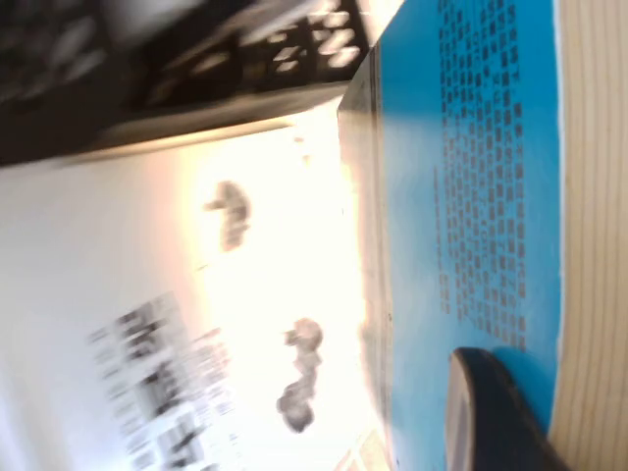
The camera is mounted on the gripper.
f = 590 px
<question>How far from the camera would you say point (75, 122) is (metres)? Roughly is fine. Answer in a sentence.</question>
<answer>From the viewpoint of this photo, point (75, 122) is 0.25 metres away.</answer>
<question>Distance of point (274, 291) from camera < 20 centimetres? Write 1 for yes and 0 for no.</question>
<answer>0</answer>
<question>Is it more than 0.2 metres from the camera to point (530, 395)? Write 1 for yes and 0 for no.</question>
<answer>0</answer>
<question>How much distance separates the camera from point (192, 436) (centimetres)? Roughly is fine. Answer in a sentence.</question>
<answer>Seen from the camera, point (192, 436) lies at a depth of 29 centimetres.</answer>
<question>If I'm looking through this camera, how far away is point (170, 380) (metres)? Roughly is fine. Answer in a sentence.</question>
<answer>From where the picture was taken, point (170, 380) is about 0.29 metres away.</answer>
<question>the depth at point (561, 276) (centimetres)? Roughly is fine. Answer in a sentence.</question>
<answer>Point (561, 276) is at a depth of 8 centimetres.</answer>
